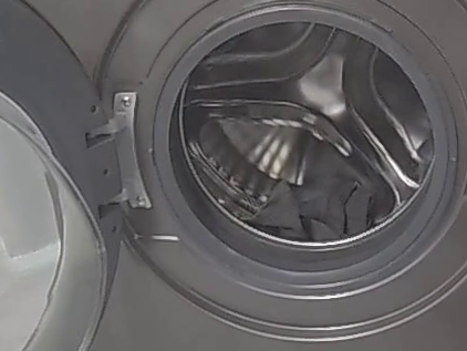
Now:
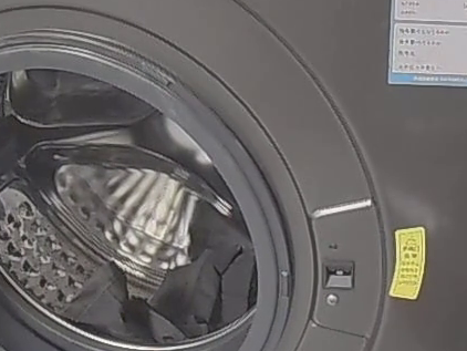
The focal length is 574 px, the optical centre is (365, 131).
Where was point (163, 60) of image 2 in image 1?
[383, 17]
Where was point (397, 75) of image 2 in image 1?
out of view
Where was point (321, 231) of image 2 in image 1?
out of view
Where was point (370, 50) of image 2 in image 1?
out of view
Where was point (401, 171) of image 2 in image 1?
out of view
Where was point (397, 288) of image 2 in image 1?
out of view
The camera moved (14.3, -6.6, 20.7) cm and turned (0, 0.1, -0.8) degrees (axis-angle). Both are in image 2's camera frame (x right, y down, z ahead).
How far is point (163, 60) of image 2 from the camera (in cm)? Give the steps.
In image 1: (383, 17)
Lens distortion: too large to triangulate
Depth by eye: about 34.4 cm
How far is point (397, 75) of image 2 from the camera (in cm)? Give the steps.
In image 1: out of view, so can't triangulate
Depth by eye: about 33.3 cm
